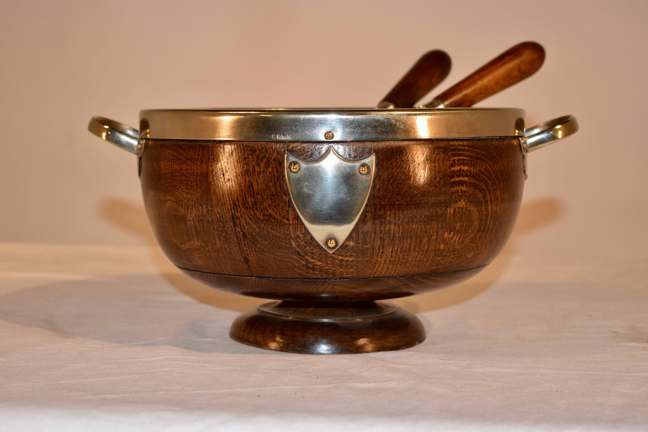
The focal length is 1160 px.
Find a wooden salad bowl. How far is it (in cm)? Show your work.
Pixel: (330, 209)
Edges: (147, 213), (516, 205)
Apparent span = sqrt((516 - 147)^2 + (213 - 205)^2) = 369 px
Actual span ≈ 21.8 cm
Distance from the camera = focal length * actual span / apparent span = 1160 * 21.8 / 369 = 68.5 cm
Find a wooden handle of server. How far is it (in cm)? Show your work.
Pixel: (492, 77)
Edges: (426, 107), (543, 50)
Apparent span = sqrt((543 - 426)^2 + (107 - 50)^2) = 130 px
Actual span ≈ 8.9 cm
Distance from the camera = focal length * actual span / apparent span = 1160 * 8.9 / 130 = 79.4 cm
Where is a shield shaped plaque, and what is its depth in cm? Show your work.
Pixel: (329, 194)
Edges: (329, 147), (332, 252)
Apparent span = sqrt((332 - 329)^2 + (252 - 147)^2) = 105 px
Actual span ≈ 6.0 cm
Distance from the camera = focal length * actual span / apparent span = 1160 * 6.0 / 105 = 66.3 cm
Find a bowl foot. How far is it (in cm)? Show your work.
Pixel: (328, 328)
Edges: (231, 328), (424, 329)
Apparent span = sqrt((424 - 231)^2 + (329 - 328)^2) = 193 px
Actual span ≈ 12.3 cm
Distance from the camera = focal length * actual span / apparent span = 1160 * 12.3 / 193 = 73.9 cm
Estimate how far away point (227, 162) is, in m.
0.673
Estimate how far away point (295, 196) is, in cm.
66.2
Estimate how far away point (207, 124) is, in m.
0.681
